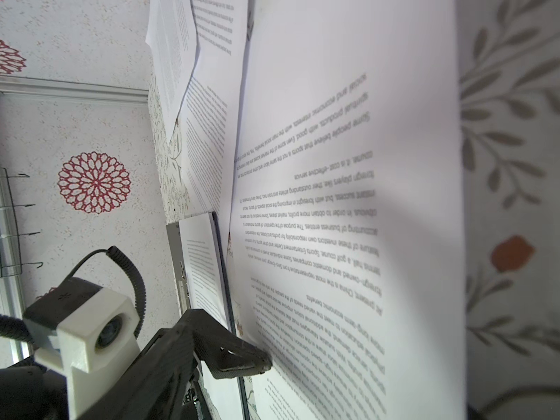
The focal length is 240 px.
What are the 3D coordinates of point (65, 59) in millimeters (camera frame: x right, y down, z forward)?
(-500, -329, 542)

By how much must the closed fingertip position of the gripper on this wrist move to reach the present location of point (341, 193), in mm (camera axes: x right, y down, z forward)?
(27, -55, 8)

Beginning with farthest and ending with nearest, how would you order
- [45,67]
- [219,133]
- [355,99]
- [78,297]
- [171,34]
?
1. [45,67]
2. [171,34]
3. [219,133]
4. [78,297]
5. [355,99]

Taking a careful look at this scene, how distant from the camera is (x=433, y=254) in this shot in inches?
2.93

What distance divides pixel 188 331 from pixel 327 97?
0.581 ft

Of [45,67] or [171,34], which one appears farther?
[45,67]

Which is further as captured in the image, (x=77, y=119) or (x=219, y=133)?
(x=77, y=119)

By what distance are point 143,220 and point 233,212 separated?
67.1 centimetres

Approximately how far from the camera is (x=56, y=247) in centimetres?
65.4

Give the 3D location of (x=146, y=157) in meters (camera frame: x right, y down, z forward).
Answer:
(-0.432, -0.160, 0.760)

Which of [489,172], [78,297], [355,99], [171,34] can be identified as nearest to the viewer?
[489,172]

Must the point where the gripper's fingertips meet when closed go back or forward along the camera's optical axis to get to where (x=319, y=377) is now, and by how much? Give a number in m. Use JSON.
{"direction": "forward", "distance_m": 0.043}

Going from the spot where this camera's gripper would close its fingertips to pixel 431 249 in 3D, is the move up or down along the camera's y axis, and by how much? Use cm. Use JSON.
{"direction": "up", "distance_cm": 3.6}

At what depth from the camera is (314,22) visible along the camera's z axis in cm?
10.1

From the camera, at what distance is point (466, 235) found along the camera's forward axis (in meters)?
0.066

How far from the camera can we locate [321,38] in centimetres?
10.0

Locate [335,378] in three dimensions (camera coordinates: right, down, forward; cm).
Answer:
(3.0, 8.4, 12.6)

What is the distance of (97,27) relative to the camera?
0.462 meters

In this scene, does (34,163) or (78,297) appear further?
(34,163)

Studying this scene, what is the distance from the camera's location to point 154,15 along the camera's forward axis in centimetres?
39.4

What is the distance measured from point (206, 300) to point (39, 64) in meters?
0.662

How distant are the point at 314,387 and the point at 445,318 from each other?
0.104 m

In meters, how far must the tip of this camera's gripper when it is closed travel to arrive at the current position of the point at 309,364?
0.068

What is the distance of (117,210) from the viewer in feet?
2.376

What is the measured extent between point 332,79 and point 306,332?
13.0 centimetres

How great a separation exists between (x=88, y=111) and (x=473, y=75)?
2.962 feet

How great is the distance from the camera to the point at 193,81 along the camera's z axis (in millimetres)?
269
